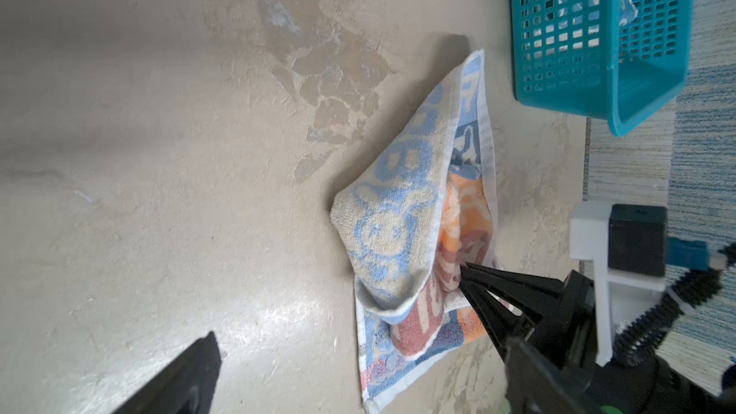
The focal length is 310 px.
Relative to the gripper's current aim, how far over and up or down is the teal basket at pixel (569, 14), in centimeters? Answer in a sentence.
To face the teal basket at pixel (569, 14) head-on, the hand should translate 19.9 centimetres to the right and 9.2 centimetres up.

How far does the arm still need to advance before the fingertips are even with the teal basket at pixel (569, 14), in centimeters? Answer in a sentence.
To be level with the teal basket at pixel (569, 14), the gripper must still advance 25.7 centimetres.

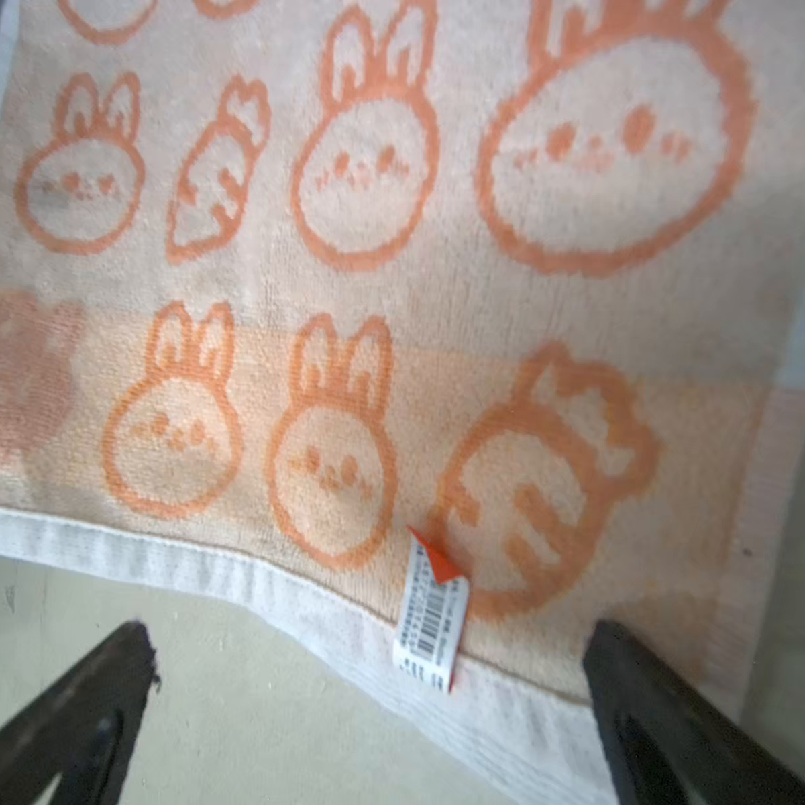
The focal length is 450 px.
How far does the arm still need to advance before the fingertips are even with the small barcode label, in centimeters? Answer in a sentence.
To be level with the small barcode label, the gripper must still advance 1.8 centimetres.

